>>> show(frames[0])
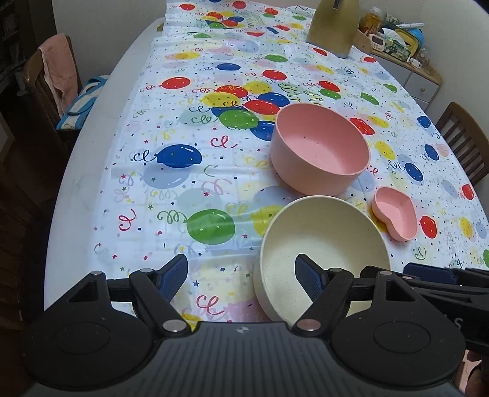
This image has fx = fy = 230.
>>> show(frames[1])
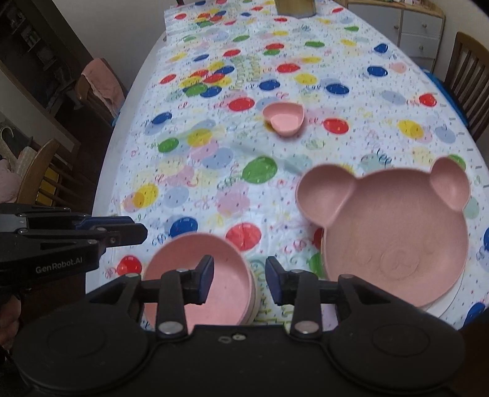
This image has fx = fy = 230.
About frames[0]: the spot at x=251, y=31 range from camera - 51 cm
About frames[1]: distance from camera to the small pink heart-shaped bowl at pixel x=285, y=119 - 37 cm
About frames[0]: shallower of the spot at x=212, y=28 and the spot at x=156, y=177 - the spot at x=156, y=177
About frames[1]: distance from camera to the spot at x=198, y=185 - 36 cm
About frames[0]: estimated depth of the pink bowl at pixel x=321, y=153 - 28 cm
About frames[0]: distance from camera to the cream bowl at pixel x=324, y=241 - 19 cm
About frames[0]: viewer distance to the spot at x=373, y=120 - 36 cm
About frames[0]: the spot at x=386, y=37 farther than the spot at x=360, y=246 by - 44 cm
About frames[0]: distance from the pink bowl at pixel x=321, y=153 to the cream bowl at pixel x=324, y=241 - 14 cm
